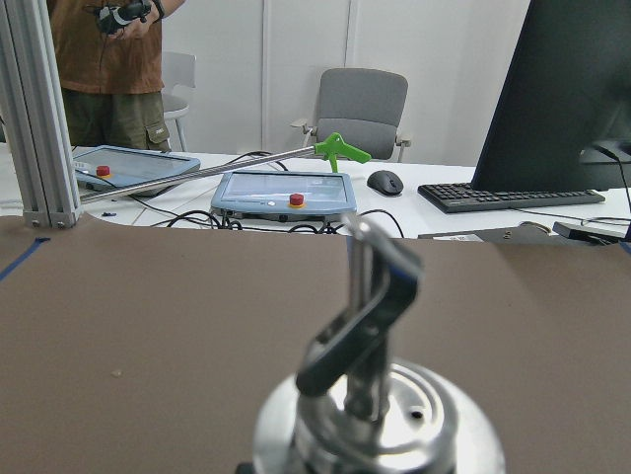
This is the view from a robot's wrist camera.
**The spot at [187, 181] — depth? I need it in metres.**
1.081

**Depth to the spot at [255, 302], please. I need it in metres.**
0.491

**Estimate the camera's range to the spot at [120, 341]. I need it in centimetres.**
42.4

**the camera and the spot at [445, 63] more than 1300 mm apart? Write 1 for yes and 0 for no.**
1

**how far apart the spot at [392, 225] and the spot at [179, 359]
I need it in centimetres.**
59.5

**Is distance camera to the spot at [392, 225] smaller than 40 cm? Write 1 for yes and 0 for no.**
0

